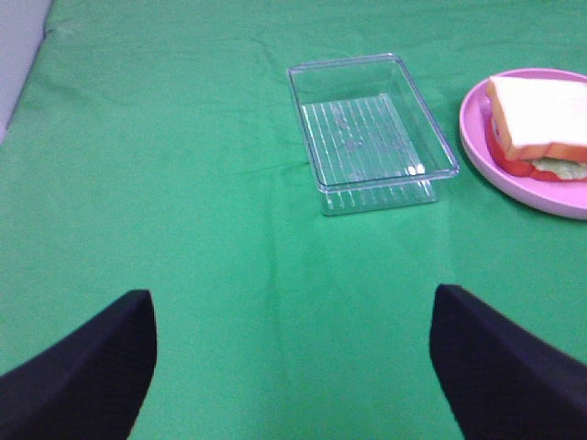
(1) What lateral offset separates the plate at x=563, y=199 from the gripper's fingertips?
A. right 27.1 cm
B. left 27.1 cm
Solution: A
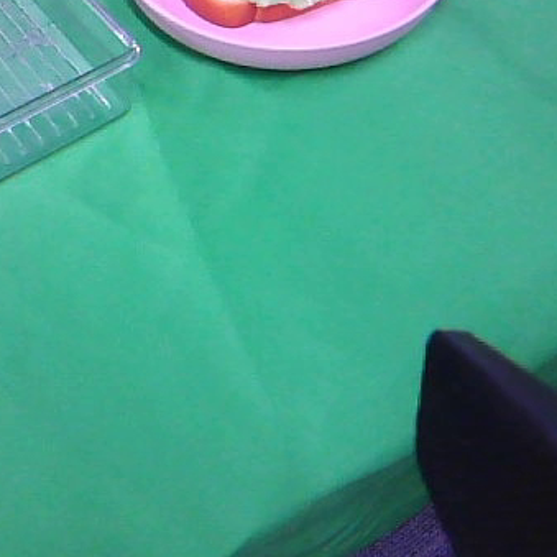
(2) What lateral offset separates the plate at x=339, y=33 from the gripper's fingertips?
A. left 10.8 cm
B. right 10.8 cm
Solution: B
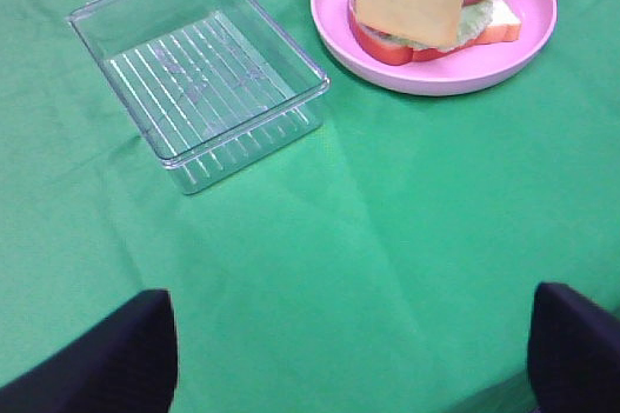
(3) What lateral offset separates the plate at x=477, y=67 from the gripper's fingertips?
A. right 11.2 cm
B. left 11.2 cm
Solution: A
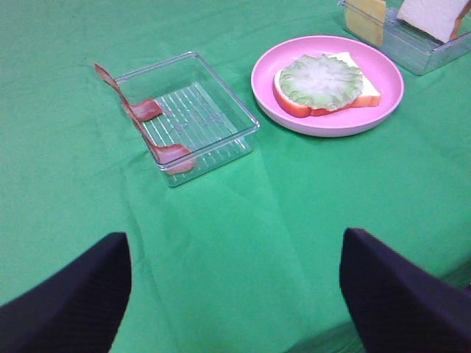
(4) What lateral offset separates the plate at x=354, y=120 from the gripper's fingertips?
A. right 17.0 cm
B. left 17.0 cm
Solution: A
